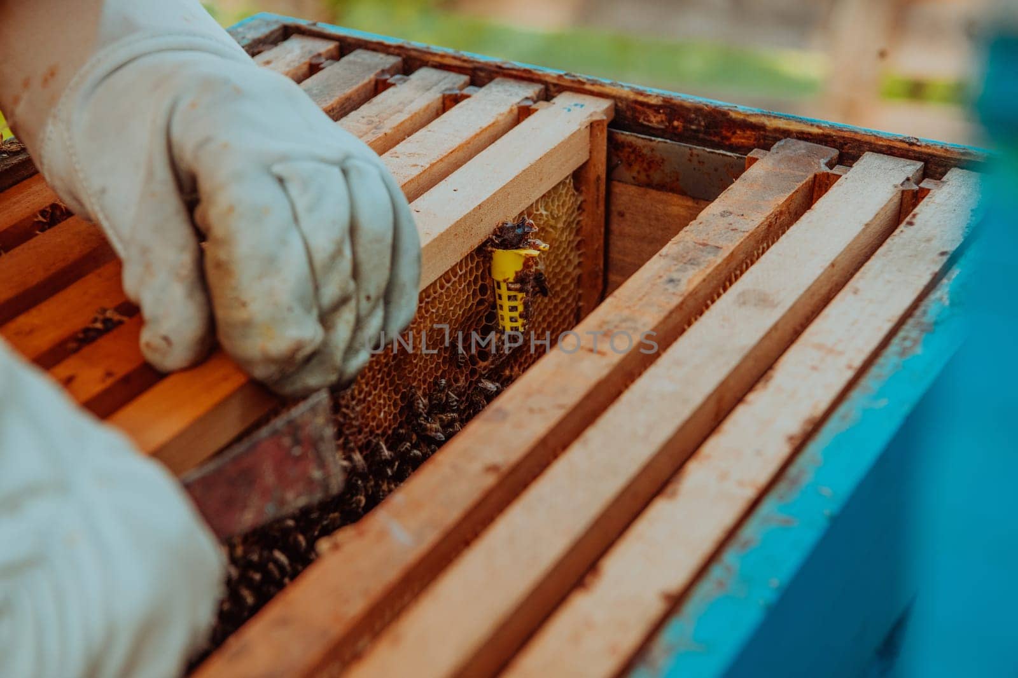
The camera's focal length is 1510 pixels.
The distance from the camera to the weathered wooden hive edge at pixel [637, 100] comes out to 34 inches.
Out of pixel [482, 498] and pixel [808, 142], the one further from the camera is pixel [808, 142].
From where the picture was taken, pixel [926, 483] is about 27 inches away.
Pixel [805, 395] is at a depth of 25 inches.
